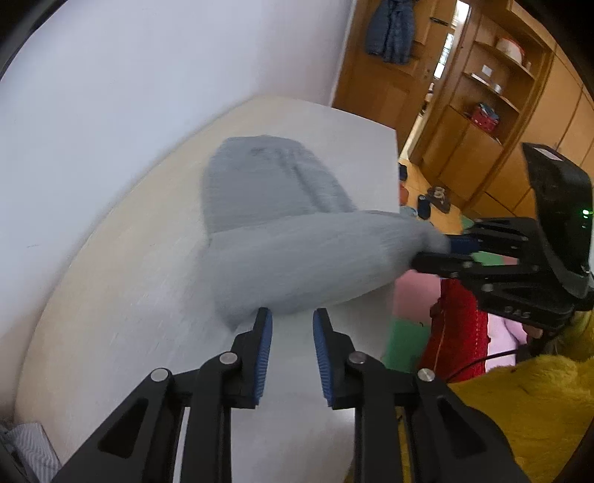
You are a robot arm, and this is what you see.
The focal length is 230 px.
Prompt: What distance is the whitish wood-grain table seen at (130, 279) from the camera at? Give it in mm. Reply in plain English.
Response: Roughly 221 mm from the viewpoint.

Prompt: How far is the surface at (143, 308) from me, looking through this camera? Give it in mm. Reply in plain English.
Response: Close to 207 mm.

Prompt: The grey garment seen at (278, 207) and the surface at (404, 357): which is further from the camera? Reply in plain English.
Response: The surface at (404, 357), it's more distant.

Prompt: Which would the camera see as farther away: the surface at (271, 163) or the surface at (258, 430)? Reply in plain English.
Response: That's the surface at (271, 163).

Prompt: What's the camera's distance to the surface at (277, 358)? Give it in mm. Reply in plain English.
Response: 206 mm.

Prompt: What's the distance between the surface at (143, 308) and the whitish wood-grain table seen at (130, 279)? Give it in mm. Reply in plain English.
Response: Approximately 44 mm.

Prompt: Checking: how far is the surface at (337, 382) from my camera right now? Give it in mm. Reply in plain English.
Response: Depth: 68 mm.

